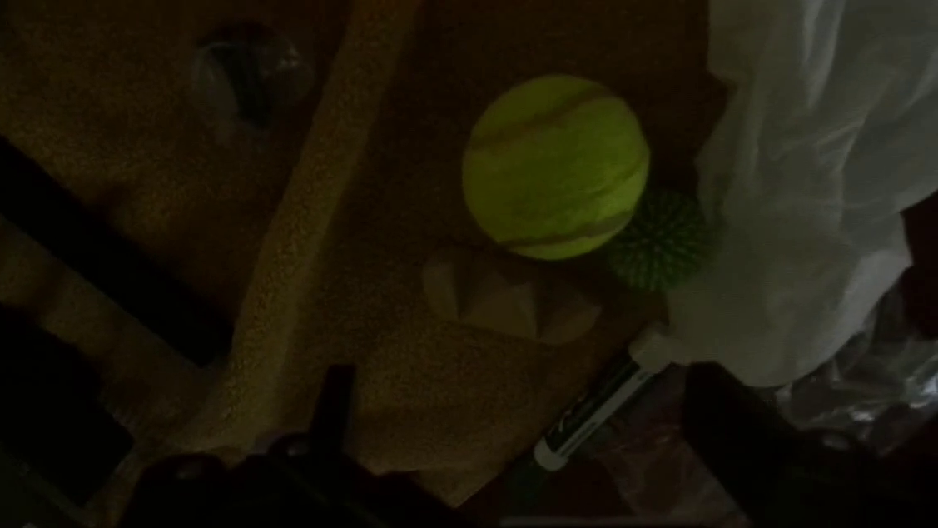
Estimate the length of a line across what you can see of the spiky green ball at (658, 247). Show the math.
Actual span ≈ 3.9 cm
Edge pixels: (630, 286), (695, 198)
Span in pixels = sqrt((695 - 630)^2 + (286 - 198)^2) = 109 px
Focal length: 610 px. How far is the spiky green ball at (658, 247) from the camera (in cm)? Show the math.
Distance = focal length * actual span / span in pixels = 610 * 3.9 / 109 = 21.8 cm
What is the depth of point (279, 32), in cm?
23.1
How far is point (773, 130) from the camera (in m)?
0.184
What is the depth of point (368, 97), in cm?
22.2
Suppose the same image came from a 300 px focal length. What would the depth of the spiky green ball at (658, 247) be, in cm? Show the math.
Distance = focal length * actual span / span in pixels = 300 * 3.9 / 109 = 10.7 cm
